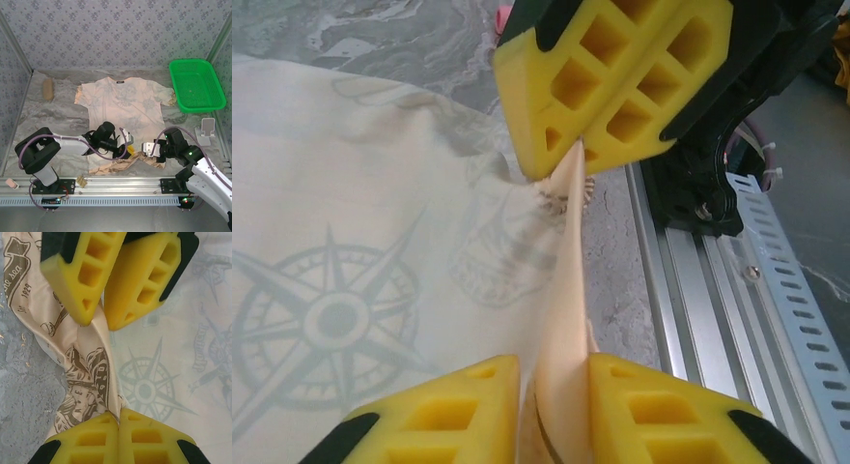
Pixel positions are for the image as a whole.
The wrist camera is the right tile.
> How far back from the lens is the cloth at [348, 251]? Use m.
0.174m
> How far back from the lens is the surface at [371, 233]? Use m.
0.183m
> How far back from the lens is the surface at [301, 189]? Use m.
0.184m
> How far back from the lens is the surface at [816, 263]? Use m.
0.281m
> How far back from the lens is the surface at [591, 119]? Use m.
0.099m
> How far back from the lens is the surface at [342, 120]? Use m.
0.217m
